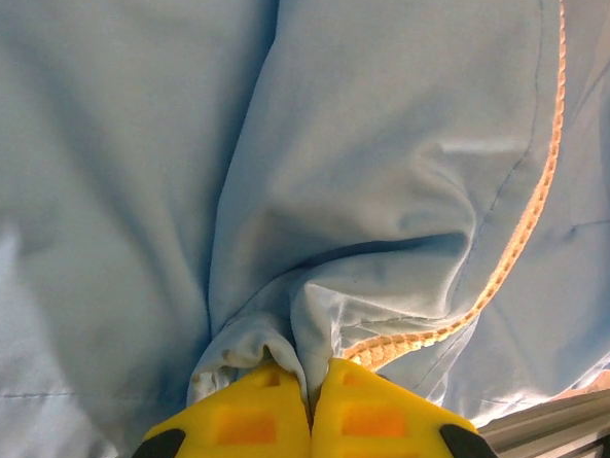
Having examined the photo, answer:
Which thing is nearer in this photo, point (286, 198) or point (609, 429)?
point (286, 198)

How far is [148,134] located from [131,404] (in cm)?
6.7

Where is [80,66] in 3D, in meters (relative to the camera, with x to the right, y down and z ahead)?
(-0.047, -0.034, 0.084)

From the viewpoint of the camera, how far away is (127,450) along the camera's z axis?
0.331 feet

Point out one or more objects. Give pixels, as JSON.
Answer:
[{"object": "zipper strip", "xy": [522, 223]}]

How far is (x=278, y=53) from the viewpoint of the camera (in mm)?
100

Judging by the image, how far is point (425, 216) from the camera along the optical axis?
117 millimetres

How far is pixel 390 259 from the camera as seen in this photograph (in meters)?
0.11

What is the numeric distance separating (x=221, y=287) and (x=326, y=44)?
0.07 m

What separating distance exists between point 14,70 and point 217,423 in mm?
77

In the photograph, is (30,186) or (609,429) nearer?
(30,186)

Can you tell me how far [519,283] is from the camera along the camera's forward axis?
20.3 cm

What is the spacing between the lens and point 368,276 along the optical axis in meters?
0.11

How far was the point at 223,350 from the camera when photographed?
9.4cm

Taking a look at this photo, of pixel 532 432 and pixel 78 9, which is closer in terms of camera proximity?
pixel 78 9

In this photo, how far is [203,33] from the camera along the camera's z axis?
9.6 centimetres

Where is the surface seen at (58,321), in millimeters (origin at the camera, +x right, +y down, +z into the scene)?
(-55, 21, 89)

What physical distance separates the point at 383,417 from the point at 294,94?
0.08m
